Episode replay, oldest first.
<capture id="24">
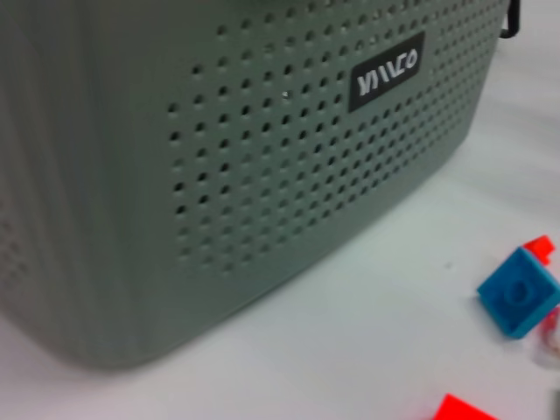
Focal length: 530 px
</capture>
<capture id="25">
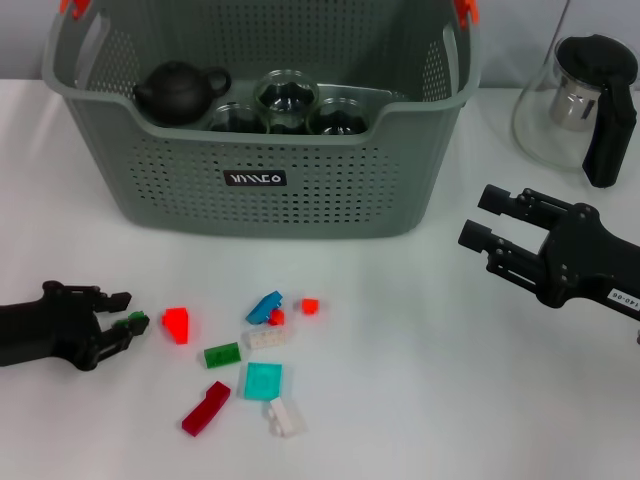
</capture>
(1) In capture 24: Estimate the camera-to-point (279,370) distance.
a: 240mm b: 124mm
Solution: a
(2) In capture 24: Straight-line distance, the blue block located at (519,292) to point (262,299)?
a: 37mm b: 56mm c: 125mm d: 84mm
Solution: c
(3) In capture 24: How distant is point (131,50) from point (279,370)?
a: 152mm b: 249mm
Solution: a
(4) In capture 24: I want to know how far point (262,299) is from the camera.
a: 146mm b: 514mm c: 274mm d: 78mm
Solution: c
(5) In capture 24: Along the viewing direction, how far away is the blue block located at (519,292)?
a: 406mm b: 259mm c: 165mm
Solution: b
